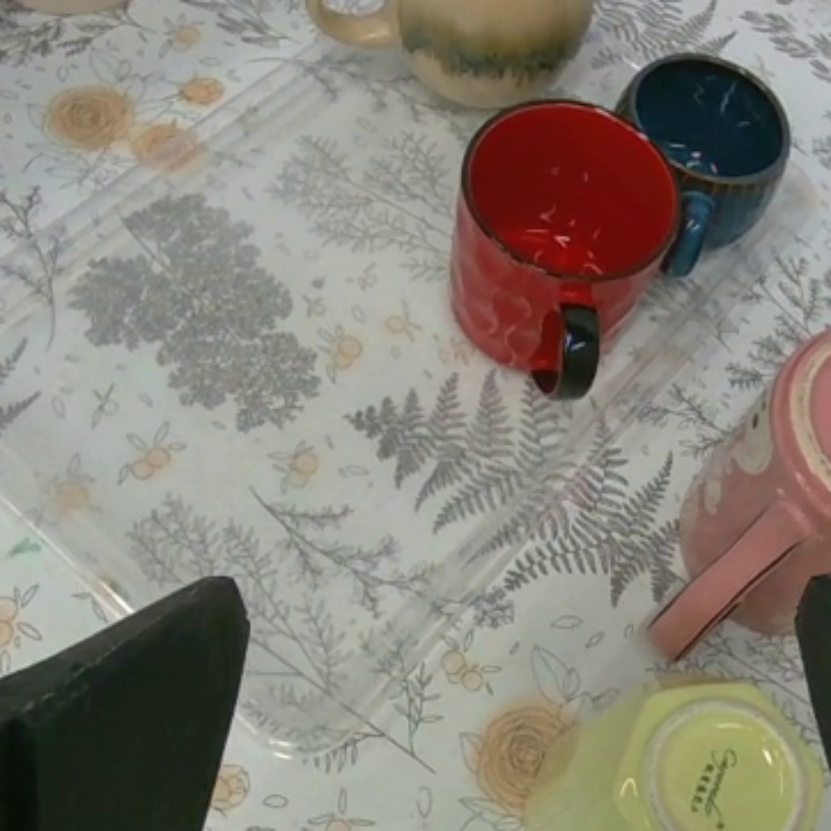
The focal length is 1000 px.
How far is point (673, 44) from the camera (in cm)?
55.5
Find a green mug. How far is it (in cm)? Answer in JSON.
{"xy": [676, 797], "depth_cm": 28.1}
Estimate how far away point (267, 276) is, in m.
0.457
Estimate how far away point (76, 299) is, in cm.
43.8
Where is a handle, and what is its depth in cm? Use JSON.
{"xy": [696, 611], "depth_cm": 35.7}
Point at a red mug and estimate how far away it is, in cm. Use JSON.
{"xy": [568, 210], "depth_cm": 45.2}
